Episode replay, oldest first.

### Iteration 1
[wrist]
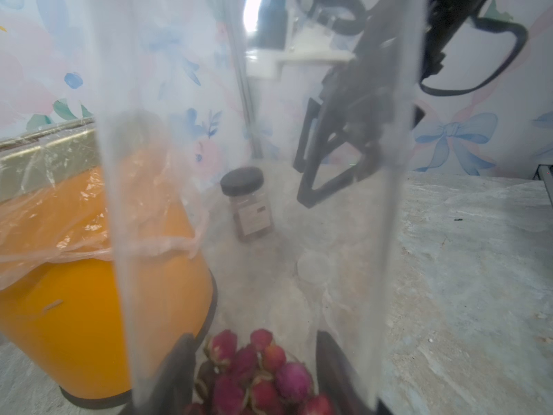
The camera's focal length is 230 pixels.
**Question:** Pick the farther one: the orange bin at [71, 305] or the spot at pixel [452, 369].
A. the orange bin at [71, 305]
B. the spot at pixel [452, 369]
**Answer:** B.

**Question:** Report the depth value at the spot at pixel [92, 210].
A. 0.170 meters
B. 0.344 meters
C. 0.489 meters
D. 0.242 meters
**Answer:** A.

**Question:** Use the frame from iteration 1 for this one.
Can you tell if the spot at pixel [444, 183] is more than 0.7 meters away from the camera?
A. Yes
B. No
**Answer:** B.


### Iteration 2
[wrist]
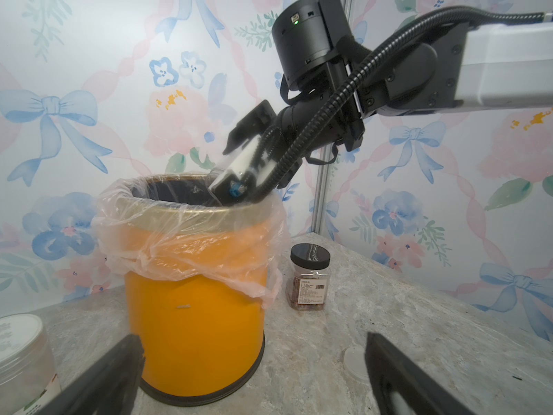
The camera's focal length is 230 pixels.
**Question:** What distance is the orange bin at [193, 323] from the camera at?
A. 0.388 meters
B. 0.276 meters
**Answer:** B.

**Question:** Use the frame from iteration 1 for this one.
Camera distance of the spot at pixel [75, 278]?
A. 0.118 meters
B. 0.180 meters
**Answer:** B.

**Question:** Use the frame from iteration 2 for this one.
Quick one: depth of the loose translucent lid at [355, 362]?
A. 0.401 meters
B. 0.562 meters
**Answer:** A.


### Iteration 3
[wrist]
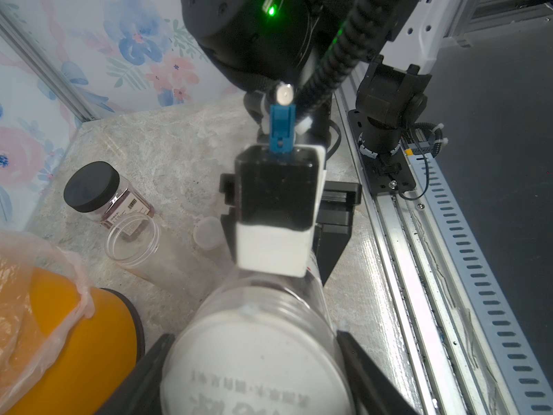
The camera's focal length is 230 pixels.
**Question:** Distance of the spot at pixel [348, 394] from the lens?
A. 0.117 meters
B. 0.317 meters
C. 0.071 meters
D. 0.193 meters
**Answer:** C.

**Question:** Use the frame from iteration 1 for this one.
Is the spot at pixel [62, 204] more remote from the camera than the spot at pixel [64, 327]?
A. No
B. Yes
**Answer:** A.

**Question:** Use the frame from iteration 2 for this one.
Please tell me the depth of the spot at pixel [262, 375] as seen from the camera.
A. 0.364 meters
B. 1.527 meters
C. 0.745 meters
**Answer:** A.

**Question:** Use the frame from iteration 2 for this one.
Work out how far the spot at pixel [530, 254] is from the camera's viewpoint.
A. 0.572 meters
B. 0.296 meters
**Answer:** A.

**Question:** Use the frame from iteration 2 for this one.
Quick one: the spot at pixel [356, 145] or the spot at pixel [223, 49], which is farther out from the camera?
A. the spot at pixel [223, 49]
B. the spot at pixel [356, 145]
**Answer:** A.

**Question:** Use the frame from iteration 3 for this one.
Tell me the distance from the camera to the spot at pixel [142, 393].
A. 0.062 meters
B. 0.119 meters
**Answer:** A.

